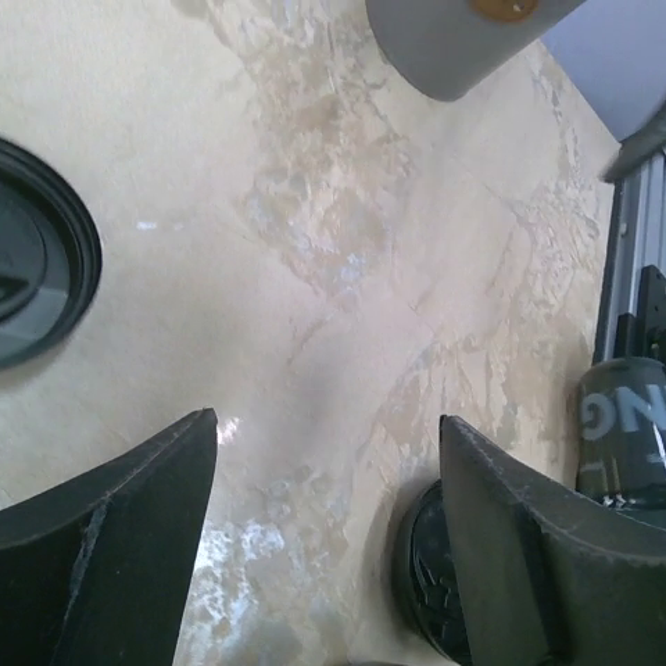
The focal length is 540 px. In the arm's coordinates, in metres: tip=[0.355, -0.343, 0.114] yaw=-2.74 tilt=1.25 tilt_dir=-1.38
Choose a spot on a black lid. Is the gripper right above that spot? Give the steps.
Black lid: pixel (0, 236)
Where the gripper would land: (205, 462)
Error right in the image ≈ -0.088 m
Error up in the image ≈ 0.072 m
Image right, in the arm's axes = (cos(yaw), sin(yaw)) = (cos(-2.74), sin(-2.74)) = (-0.920, -0.391)
Image up, in the arm's axes = (-sin(yaw), cos(yaw)) = (0.391, -0.920)
Move = error right · image right + error up · image up = -0.088 · (-0.920, -0.391) + 0.072 · (0.391, -0.920) = (0.109, -0.032) m
Target = tip + move = (0.355, -0.343) + (0.109, -0.032) = (0.464, -0.375) m
Distance to move = √(0.109² + (-0.032)²) = 0.114 m
Lined up (within 0.02 m)? 0.114 ≥ 0.02, so no
